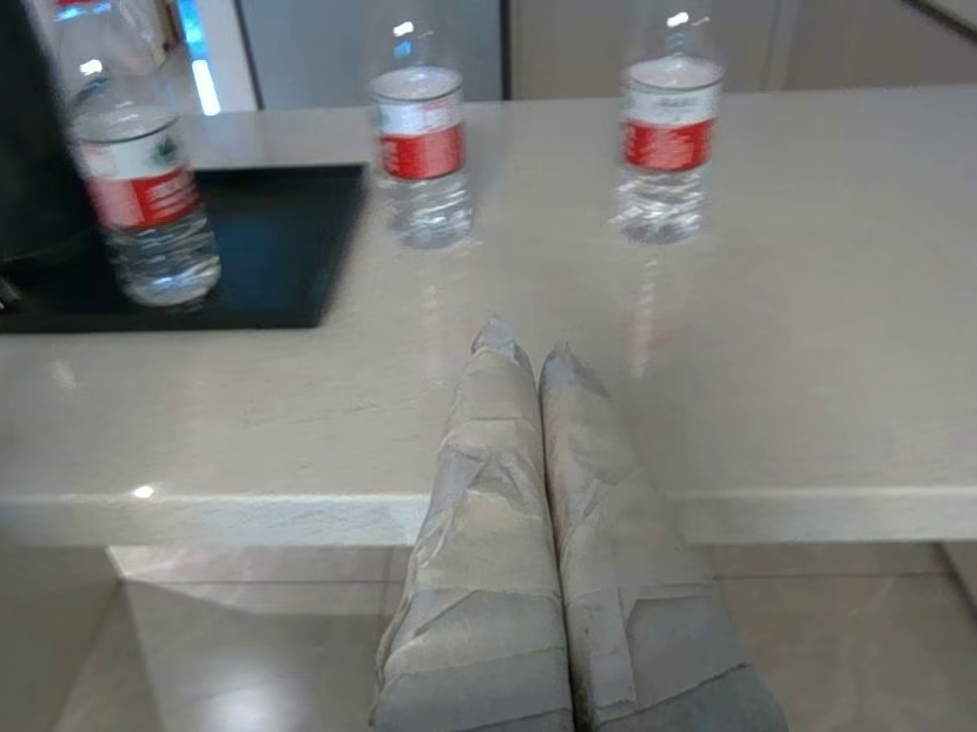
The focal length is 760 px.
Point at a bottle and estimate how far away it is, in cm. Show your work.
Position in the image: (118, 101)
Opposite edges: (79, 165), (179, 136)
Span in pixels = sqrt((179 - 79)**2 + (165 - 136)**2) = 104 px
Actual span ~ 6.3 cm
Distance from the camera = focal length * actual span / span in pixels = 760 * 6.3 / 104 = 46.0 cm
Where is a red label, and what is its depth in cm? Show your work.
Position in the image: (662, 149)
Opposite edges: (623, 147), (711, 145)
Span in pixels = sqrt((711 - 623)**2 + (147 - 145)**2) = 88 px
Actual span ~ 6.0 cm
Distance from the camera = focal length * actual span / span in pixels = 760 * 6.0 / 88 = 51.8 cm
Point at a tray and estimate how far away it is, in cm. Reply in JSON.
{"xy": [281, 208], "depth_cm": 64.7}
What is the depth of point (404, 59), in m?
0.493
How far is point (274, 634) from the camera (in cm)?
131.8
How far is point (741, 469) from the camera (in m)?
0.396
